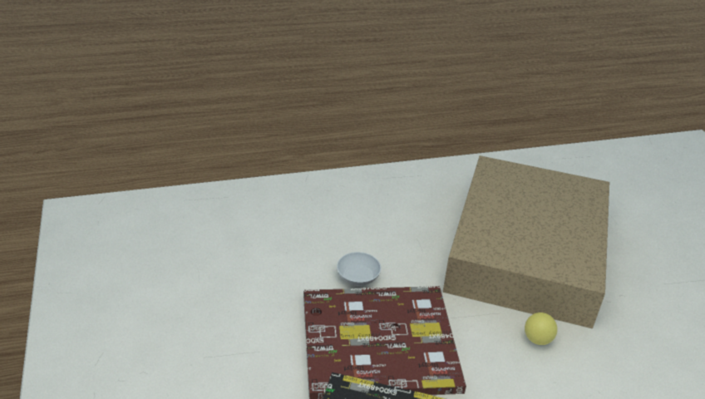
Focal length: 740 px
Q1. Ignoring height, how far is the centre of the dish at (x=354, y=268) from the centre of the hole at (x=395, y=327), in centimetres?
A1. 11.3 centimeters

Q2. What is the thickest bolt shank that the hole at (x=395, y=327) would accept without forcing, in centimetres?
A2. 1.3 centimeters

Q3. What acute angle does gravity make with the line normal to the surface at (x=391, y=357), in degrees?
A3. 0 degrees

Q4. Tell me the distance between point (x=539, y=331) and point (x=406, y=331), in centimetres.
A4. 16.3 centimeters

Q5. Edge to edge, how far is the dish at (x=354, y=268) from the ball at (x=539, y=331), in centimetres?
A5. 19.9 centimeters

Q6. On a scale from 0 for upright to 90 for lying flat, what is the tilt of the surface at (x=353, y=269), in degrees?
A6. 89 degrees

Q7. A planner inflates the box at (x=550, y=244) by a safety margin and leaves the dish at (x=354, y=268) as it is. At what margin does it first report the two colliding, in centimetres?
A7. 8.6 centimeters

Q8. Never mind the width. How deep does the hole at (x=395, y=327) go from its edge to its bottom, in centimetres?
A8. 0.5 centimeters

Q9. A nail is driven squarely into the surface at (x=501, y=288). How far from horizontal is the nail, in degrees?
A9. 0 degrees

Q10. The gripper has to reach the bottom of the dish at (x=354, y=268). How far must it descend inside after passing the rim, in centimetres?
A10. 1.5 centimeters

